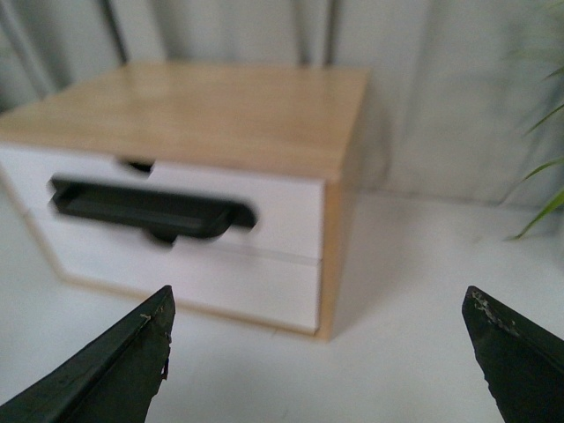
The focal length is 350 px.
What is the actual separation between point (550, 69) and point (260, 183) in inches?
15.55

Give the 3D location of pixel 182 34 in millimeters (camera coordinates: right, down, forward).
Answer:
(-145, -263, 506)

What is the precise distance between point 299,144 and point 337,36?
0.834ft

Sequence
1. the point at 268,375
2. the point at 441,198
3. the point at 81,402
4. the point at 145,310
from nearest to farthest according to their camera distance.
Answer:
1. the point at 81,402
2. the point at 145,310
3. the point at 268,375
4. the point at 441,198

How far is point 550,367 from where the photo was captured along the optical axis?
0.069m

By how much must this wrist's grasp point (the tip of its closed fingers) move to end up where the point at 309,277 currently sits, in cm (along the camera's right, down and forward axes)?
(1.6, 3.1, 20.8)

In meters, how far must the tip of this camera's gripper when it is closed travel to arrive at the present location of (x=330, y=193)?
0.157

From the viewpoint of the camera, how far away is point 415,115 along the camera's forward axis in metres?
0.486

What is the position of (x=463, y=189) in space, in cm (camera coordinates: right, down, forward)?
(28.1, -4.0, 54.4)

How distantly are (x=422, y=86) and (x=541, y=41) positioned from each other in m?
0.131

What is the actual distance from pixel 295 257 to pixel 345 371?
13.5 centimetres

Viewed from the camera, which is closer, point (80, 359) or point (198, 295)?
point (80, 359)

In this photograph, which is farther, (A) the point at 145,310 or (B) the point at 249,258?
(B) the point at 249,258

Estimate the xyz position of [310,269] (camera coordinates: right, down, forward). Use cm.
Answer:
(2.4, 4.6, 30.1)

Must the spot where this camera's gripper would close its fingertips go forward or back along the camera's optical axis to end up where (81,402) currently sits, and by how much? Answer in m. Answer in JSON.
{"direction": "back", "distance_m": 0.036}

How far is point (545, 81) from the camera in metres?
0.420

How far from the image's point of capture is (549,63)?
0.408 meters

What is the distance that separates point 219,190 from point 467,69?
36.2 centimetres

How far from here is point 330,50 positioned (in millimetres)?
460

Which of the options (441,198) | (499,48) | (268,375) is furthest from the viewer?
(441,198)

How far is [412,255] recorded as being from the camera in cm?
47.2

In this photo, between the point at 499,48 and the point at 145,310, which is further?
the point at 499,48

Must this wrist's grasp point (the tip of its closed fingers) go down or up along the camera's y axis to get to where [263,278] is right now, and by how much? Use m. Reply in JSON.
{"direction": "down", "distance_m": 0.035}

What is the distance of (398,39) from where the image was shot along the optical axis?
42.9cm

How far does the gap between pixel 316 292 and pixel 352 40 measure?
1.065ft

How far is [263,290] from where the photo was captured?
33.9 centimetres

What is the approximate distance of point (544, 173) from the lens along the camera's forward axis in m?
0.487
